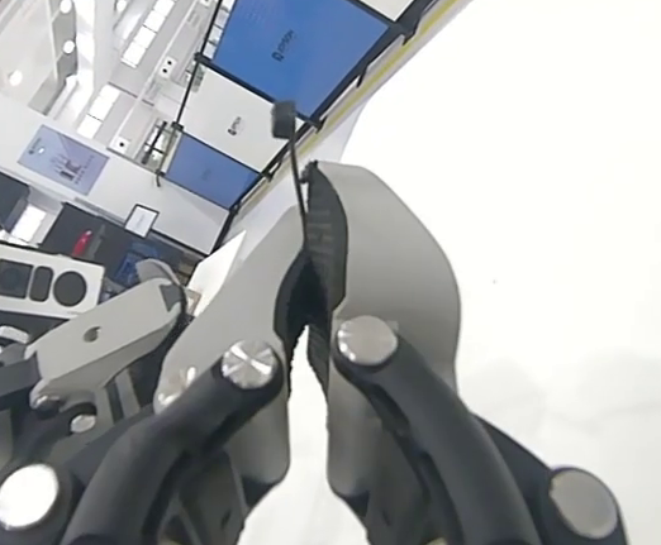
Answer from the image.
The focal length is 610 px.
Q1. Estimate the distance from the camera to the spot at (185, 161). (Unit: centimetres)
A1. About 487.3 centimetres

Q2. The spot at (575, 500) is how far from the camera? (Unit: centimetres)
A2. About 7.3 centimetres

Q3. Can you tell how far the spot at (497, 148) is from the camera? (Unit: centimetres)
A3. About 33.9 centimetres

Q4. Find the real distance, not the image one, between the spot at (612, 261) and the spot at (185, 161). (Unit: centimetres)
A4. About 494.4 centimetres

Q5. I'd like the distance from the camera to the spot at (612, 261). (Unit: centimetres)
A5. About 21.9 centimetres

Q6. Can you tell how far the spot at (276, 364) is from the camera? (Unit: centimetres)
A6. About 8.4 centimetres

